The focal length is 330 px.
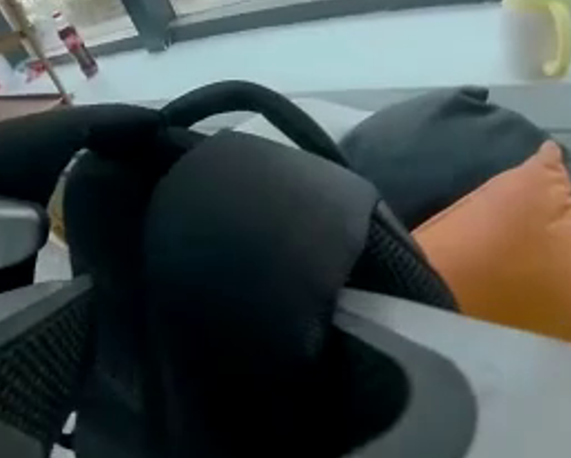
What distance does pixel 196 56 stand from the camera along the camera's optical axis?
0.866m

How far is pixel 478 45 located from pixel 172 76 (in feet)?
2.464

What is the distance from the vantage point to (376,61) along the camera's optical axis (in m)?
0.635

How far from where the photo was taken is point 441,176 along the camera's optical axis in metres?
0.438

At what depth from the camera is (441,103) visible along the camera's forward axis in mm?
481

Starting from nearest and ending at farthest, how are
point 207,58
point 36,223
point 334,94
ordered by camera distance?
1. point 36,223
2. point 334,94
3. point 207,58

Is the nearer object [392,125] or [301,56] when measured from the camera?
[392,125]

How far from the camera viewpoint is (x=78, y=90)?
97.6 centimetres

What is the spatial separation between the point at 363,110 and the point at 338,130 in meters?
0.085

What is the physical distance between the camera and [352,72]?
633 millimetres

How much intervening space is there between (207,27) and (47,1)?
91.8 cm

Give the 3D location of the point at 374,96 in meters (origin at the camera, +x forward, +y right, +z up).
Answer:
(0.588, 0.168, 0.225)

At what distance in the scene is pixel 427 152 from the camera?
0.456 meters

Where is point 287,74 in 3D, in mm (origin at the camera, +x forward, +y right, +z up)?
(687, 18, 326)

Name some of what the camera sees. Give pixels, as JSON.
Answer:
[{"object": "mesh-backed strap", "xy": [238, 254]}]

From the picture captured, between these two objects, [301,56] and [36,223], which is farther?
[301,56]

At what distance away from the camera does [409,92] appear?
22.21 inches

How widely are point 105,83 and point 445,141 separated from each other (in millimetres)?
1009
